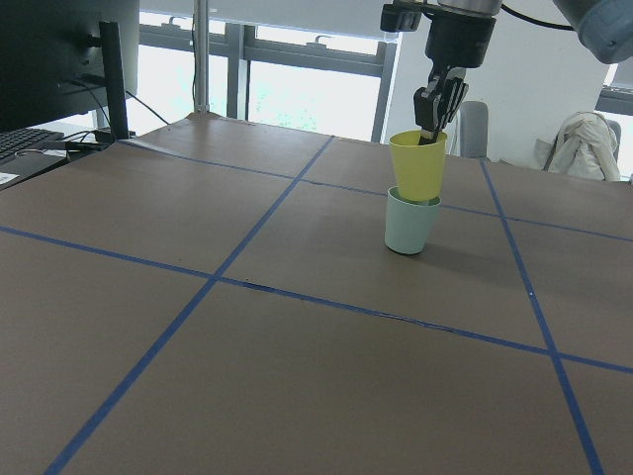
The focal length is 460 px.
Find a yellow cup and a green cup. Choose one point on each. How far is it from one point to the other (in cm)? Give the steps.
Yellow cup: pixel (418, 163), depth ≈ 61.1 cm
Green cup: pixel (409, 220), depth ≈ 64.8 cm
Offset across the image ≈ 7.4 cm
Depth offset = 64.8 - 61.1 = 3.7 cm
Total distance = √(offset across the image² + depth offset²) = √(7.4² + 3.7²) = 8.3 cm
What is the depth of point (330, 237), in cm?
69.5
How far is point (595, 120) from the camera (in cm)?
179.9
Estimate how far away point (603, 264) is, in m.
0.73
